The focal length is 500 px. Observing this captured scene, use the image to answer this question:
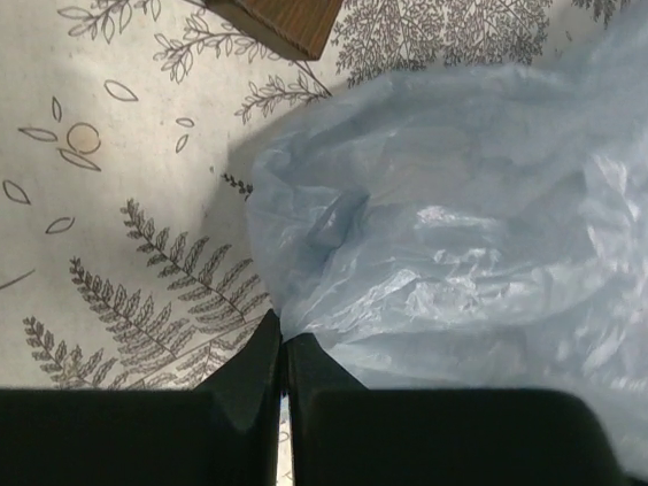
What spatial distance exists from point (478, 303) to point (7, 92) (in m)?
0.170

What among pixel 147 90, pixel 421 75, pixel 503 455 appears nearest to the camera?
pixel 503 455

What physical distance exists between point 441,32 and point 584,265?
128 millimetres

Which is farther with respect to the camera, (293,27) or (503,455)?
(293,27)

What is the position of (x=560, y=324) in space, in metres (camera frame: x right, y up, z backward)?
(0.112, -0.039, -0.241)

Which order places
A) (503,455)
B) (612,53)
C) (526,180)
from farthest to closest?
1. (612,53)
2. (526,180)
3. (503,455)

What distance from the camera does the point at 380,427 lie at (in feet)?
0.110

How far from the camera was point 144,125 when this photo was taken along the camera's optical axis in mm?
120

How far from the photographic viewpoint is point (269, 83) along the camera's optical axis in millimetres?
139

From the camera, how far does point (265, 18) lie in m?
0.118

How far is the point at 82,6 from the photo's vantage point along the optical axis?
0.342ft

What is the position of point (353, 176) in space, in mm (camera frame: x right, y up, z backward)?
(9, 22, -162)

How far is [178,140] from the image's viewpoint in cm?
12.7

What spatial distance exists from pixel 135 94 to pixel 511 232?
151mm

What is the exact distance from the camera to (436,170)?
0.181 metres

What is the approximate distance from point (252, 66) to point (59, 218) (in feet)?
0.210

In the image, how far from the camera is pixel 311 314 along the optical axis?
0.478ft

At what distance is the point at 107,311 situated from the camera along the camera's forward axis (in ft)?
0.420

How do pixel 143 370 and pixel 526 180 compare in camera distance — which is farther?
pixel 526 180

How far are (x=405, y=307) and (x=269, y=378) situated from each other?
9.3 centimetres

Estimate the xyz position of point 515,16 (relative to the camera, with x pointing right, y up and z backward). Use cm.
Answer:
(7.5, 9.0, -20.1)

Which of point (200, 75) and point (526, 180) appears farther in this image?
point (526, 180)

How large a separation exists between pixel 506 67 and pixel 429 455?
0.645 ft
